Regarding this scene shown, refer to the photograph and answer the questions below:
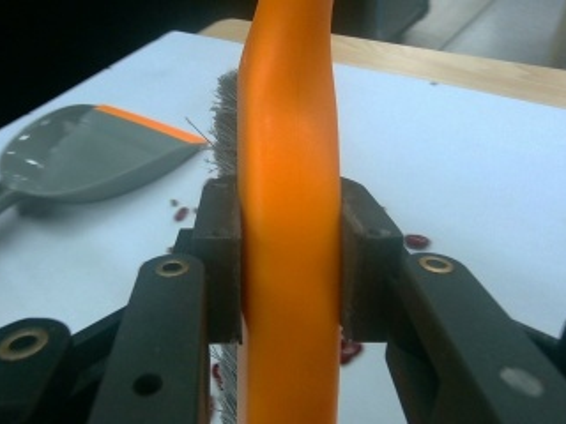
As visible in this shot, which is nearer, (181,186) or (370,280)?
(370,280)

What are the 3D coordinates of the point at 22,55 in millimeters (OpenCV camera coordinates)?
(-613, -369, 851)

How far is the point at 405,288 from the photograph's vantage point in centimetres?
7.2

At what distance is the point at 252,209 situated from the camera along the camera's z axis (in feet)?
0.271

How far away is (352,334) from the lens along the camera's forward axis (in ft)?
0.272

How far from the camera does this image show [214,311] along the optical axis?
0.252 feet

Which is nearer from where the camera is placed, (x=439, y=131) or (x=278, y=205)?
(x=278, y=205)

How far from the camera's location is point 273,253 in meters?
0.082

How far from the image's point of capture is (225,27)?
592 mm

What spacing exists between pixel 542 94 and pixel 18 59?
1.012m

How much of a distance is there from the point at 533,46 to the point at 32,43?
1883 mm

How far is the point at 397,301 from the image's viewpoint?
0.078 m

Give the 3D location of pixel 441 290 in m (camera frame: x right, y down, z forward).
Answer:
(0.027, 0.013, 0.067)

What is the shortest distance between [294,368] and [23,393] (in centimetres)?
5.1

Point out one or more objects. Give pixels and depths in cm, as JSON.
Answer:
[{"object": "handle", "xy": [289, 177], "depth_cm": 7.8}, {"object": "dustpan", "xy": [91, 149], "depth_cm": 37.5}]

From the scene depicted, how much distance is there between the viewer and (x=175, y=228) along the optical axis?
0.955ft

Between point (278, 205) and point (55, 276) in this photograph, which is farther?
point (55, 276)
